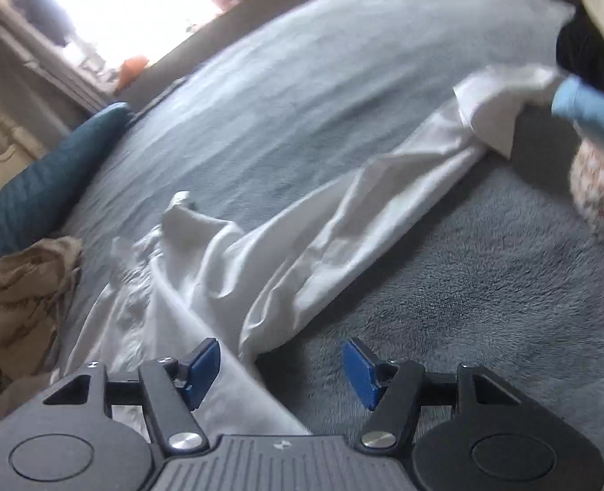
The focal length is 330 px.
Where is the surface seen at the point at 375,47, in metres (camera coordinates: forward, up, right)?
(0.457, 0.318, 0.120)

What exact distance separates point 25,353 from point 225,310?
0.548 meters

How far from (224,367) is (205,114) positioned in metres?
0.612

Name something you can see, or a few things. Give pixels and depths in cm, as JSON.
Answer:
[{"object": "crumpled beige garment", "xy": [20, 299], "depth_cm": 47.9}, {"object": "teal quilt", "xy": [20, 197], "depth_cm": 83.5}]

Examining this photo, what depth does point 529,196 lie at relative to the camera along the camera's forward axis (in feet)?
0.637

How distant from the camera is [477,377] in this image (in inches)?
3.24

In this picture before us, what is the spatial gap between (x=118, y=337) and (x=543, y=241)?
0.425 m

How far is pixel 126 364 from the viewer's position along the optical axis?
0.305m

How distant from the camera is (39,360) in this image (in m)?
0.458

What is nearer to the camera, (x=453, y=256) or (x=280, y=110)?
(x=453, y=256)

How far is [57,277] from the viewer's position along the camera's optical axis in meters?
0.541

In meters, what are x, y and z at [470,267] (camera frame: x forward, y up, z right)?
(0.192, -0.013, 0.108)

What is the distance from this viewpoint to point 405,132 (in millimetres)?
302

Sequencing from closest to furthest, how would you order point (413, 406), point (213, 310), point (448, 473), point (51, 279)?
point (448, 473) < point (413, 406) < point (213, 310) < point (51, 279)

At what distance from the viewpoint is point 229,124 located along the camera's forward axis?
556 millimetres

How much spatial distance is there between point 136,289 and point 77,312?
0.240 meters

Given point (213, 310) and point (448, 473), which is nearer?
point (448, 473)

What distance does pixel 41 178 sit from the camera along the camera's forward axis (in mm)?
914
